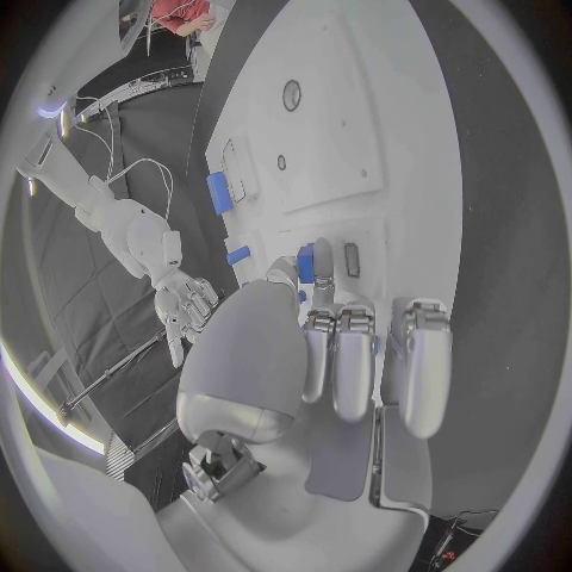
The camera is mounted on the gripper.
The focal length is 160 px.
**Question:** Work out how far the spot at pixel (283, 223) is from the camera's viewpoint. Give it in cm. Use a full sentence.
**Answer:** Relative to the camera, the spot at pixel (283, 223) sits at a depth of 18.7 centimeters.

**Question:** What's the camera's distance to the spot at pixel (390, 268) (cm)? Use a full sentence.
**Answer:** The camera is separated from the spot at pixel (390, 268) by 10.6 centimeters.

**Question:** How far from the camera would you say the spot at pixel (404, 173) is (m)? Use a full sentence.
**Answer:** Along the camera's viewing axis, the spot at pixel (404, 173) is 0.074 meters out.

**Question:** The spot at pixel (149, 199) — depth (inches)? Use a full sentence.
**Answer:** Measured from the camera, the spot at pixel (149, 199) is 27.8 inches away.

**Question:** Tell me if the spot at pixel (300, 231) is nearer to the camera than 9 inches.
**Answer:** Yes.

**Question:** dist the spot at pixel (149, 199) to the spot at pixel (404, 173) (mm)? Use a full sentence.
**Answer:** The Euclidean distance from the spot at pixel (149, 199) to the spot at pixel (404, 173) measures 1145 millimeters.

